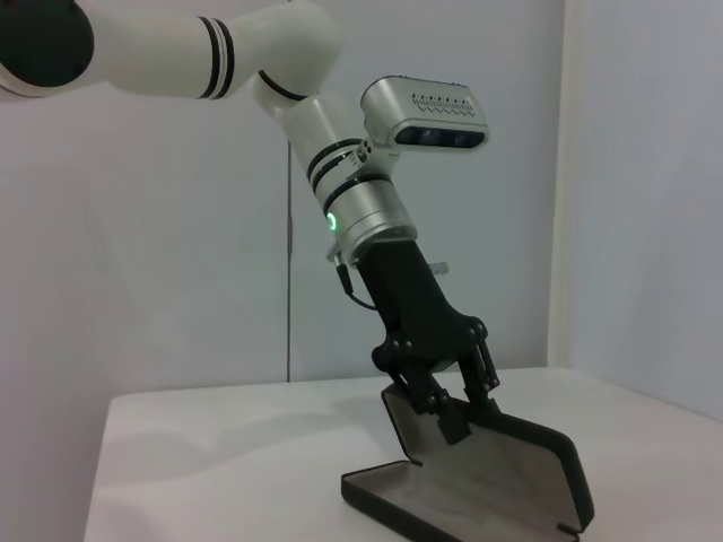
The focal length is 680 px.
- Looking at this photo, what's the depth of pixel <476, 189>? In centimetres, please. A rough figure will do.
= 84
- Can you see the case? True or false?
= true
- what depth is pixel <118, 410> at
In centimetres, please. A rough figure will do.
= 66
